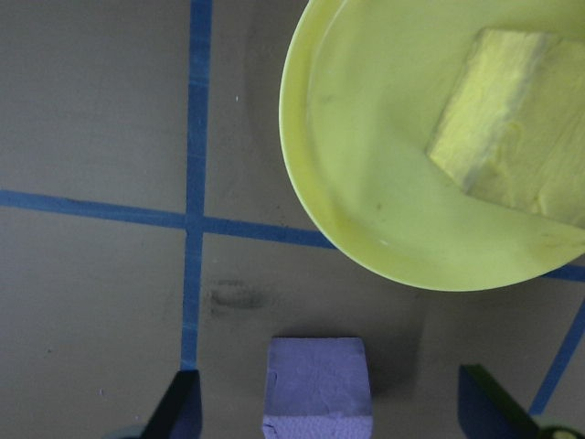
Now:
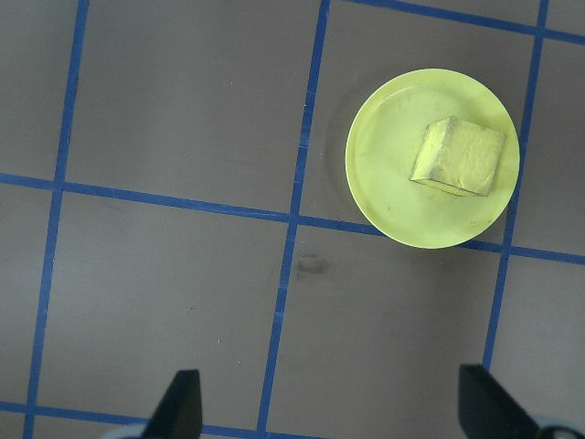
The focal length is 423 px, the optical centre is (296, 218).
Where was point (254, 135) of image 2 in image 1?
[92, 59]
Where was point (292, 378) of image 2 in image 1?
[220, 437]
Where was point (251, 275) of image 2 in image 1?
[135, 310]
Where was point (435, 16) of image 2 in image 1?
out of view
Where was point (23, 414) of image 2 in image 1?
out of view
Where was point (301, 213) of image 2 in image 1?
[207, 213]
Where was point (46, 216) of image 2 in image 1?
out of view
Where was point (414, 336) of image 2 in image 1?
[410, 396]
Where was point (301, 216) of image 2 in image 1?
[208, 218]
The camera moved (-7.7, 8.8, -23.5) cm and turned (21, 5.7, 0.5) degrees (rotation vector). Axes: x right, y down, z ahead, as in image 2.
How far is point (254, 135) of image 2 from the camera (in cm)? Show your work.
Match in image 1: (92, 59)
Lens distortion: small
Corrected for the turn = (92, 59) rotated by (-21, -5.7, -0.5) degrees = (52, 219)
Disparity in x = 52 - 254 = -202 px
Pixels from centre = 52 - 296 = -244 px
Depth = (focal length · move right - pixels from centre · move ahead) / disparity = (423 · (-7.7) - (-244) · (-23.5)) / (-202) = (-3257.1 - 5734) / (-202) = -8991.1 / (-202) = 44.5 cm
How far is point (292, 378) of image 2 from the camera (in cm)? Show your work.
Match in image 1: (220, 437)
Lens distortion: small
Corrected for the turn = (220, 437) rotated by (-21, -5.7, -0.5) degrees = (144, 707)
Disparity in y = 707 - 378 = 329 px
Pixels from centre = 707 - 218 = 489 px
Depth = (focal length · move down - pixels from centre · move ahead) / disparity = (423 · 8.8 - 489 · (-23.5)) / 329 = (3722.4 - (-11491.5)) / 329 = 15213.9 / 329 = 46.2 cm
